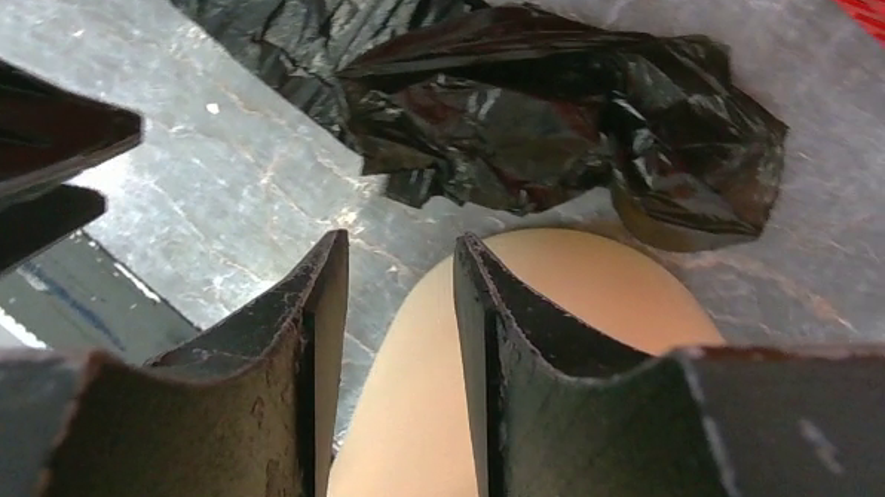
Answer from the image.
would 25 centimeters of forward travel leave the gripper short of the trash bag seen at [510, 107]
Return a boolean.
false
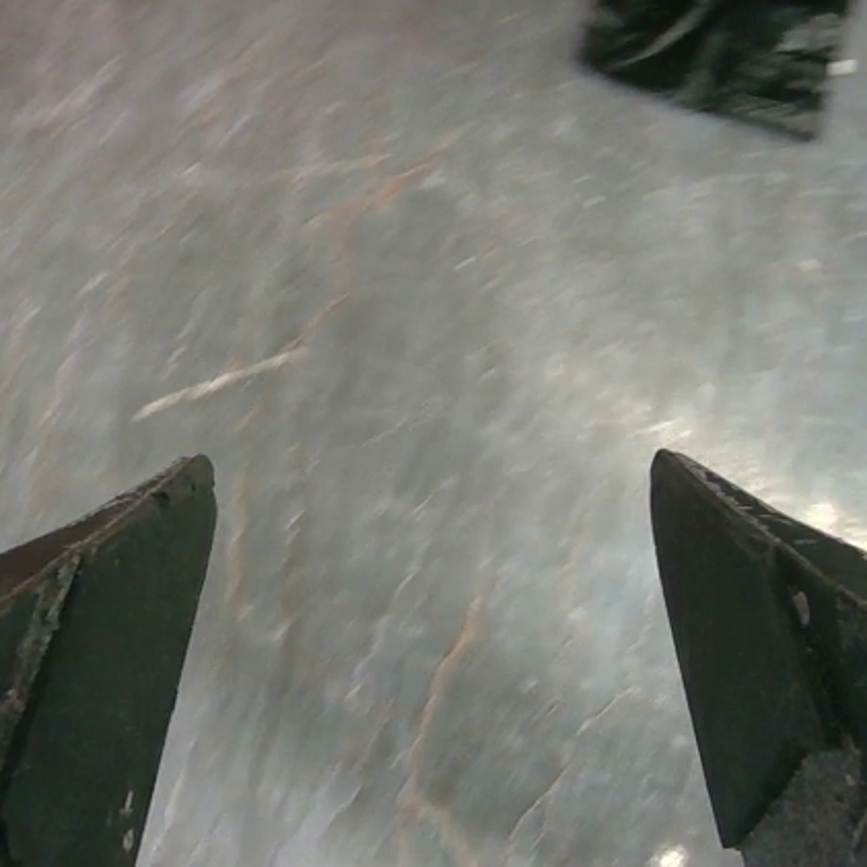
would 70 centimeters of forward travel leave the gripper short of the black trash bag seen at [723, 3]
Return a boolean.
false
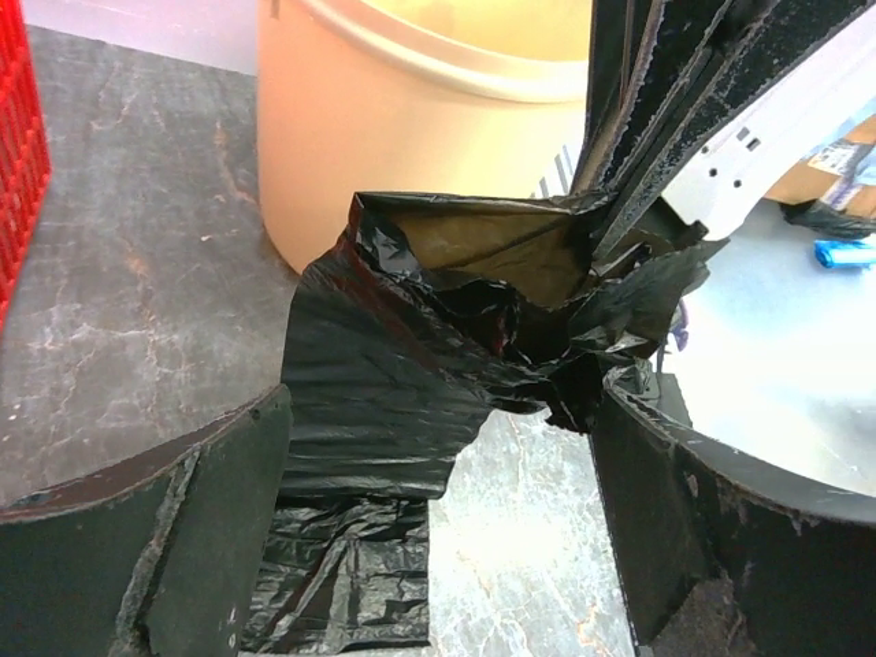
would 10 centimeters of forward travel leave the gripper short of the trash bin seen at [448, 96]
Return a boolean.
true
